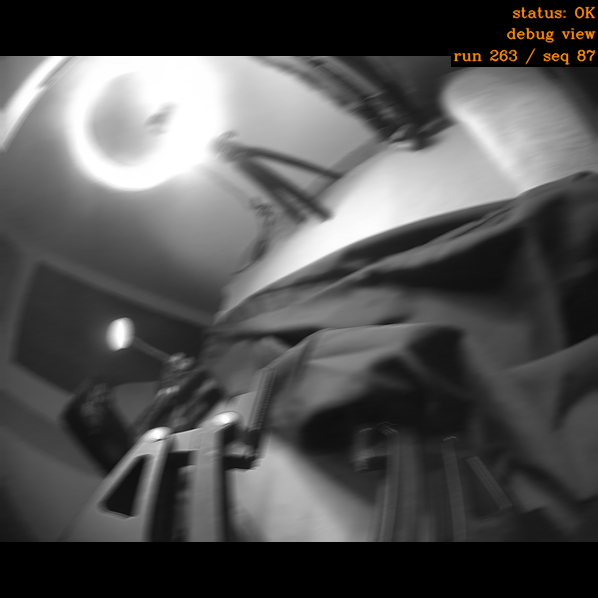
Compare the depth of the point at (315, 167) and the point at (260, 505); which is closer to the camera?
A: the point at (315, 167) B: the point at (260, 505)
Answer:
B
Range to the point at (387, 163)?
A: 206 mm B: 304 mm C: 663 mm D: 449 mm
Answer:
A
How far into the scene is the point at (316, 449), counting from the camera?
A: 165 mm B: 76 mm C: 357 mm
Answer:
A
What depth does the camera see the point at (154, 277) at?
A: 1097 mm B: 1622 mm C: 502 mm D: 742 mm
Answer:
A
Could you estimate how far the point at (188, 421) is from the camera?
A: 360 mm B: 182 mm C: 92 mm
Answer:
B
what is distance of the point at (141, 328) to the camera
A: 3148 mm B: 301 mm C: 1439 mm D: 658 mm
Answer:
C
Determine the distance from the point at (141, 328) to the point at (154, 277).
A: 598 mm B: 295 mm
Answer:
A
